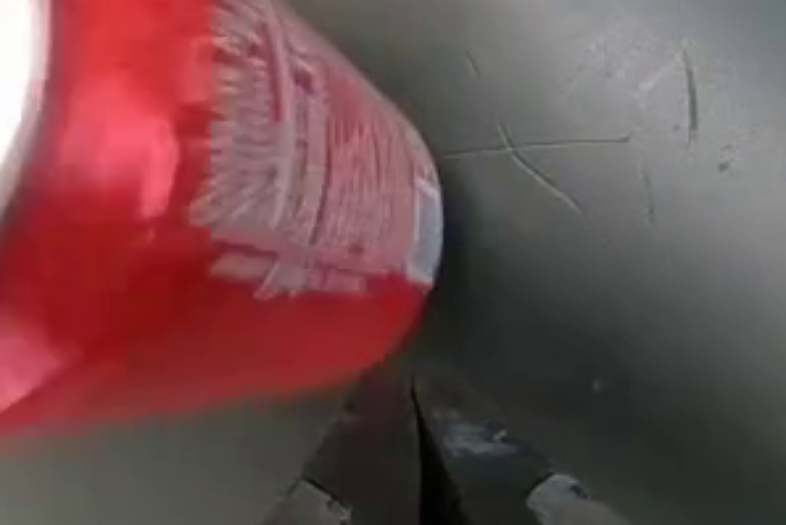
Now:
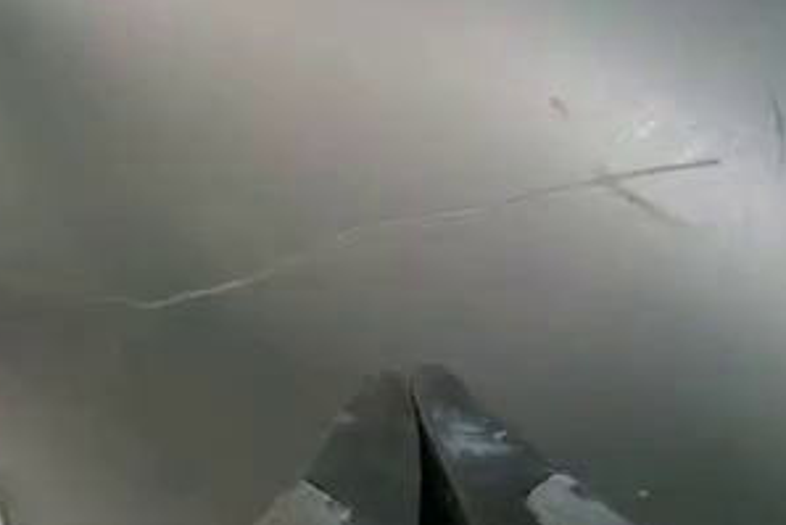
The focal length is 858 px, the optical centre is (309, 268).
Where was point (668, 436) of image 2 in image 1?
[536, 425]
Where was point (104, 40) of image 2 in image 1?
out of view
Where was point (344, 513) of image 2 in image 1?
on the gripper
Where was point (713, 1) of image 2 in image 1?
out of view
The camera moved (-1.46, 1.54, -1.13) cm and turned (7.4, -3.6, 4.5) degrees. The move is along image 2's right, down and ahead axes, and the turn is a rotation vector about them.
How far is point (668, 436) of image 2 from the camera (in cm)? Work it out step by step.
Match in image 1: (536, 425)
Lens distortion: small
Without the rotation = (536, 425) rotated by (-7.4, 3.6, -4.5) degrees = (620, 525)
Shift in y = 525 - 436 = 89 px
Pixels from centre = 525 - 268 = 257 px
Depth = (focal length · move down - pixels from centre · move ahead) / shift = (858 · 1.54 - 257 · (-1.13)) / 89 = (1321.32 - (-290.41)) / 89 = 1611.73 / 89 = 18.1 cm
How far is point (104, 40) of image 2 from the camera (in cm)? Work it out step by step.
Match in image 1: out of view, so can't triangulate
Depth by eye ≈ 26.3 cm
